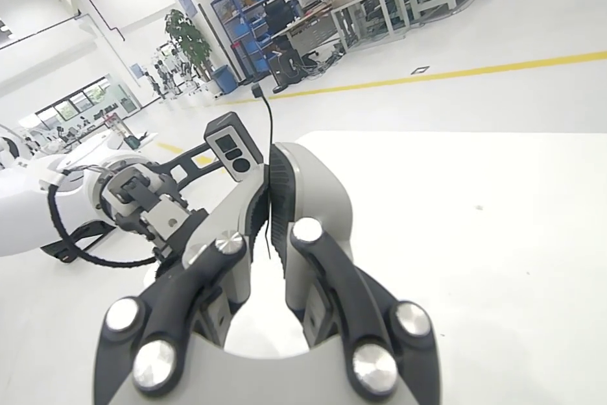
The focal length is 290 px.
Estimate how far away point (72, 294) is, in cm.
217.5
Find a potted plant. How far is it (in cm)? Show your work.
Pixel: (183, 32)
Edges: (168, 13), (211, 67)
Size in pixels = √((211 - 168)² + (67 - 13)²) = 69 px
Real size ≈ 120.7 cm
Depth = focal length · real size / size in pixels = 290 · 120.7 / 69 = 507.3 cm
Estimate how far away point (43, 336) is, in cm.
190.1
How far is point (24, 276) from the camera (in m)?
2.959
